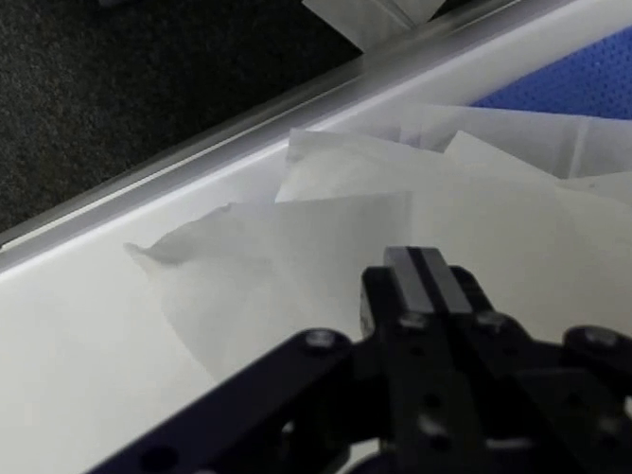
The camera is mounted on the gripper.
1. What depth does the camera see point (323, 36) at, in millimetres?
1133 mm.
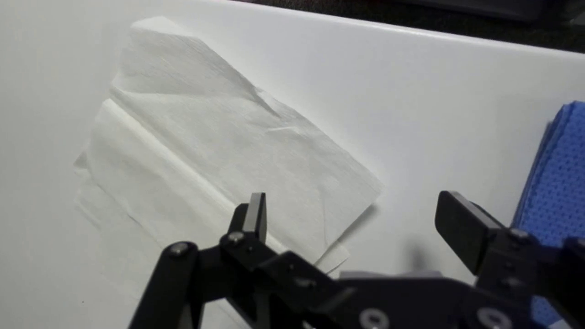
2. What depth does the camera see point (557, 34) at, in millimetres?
867 mm.
